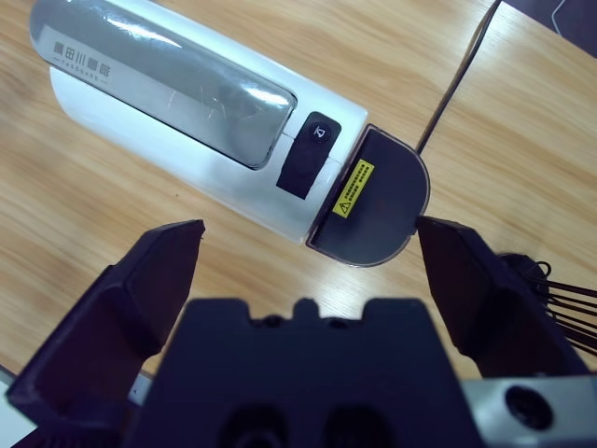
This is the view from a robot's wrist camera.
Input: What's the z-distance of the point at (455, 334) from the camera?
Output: About 9.3 centimetres
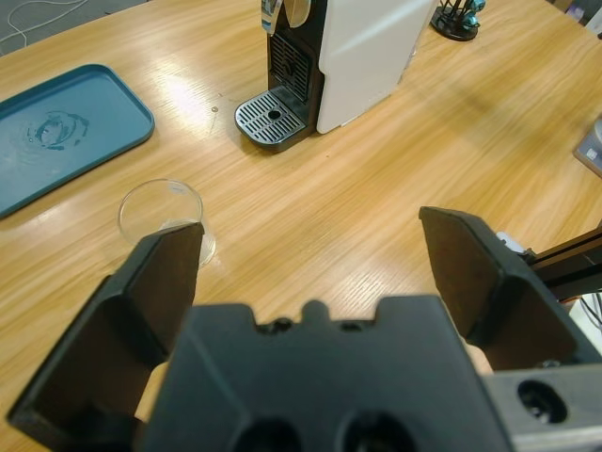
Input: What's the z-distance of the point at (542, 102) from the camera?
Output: About 52.1 centimetres
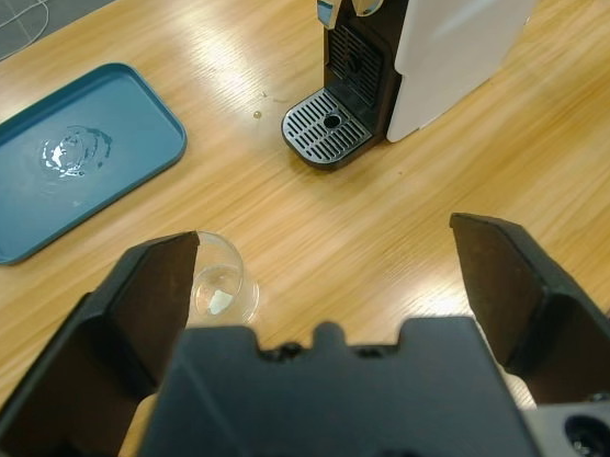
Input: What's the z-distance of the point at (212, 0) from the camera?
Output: About 47.7 centimetres
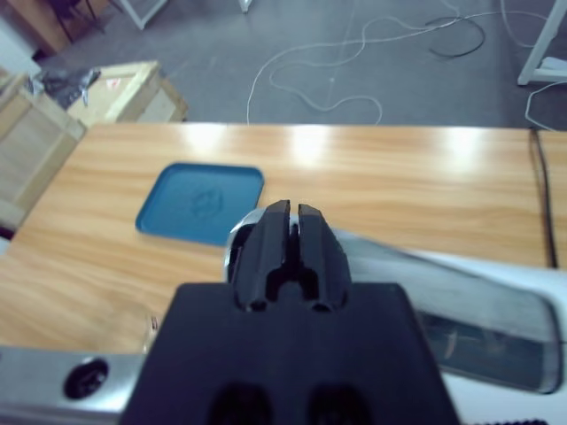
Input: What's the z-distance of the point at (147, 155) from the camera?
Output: About 60.5 centimetres
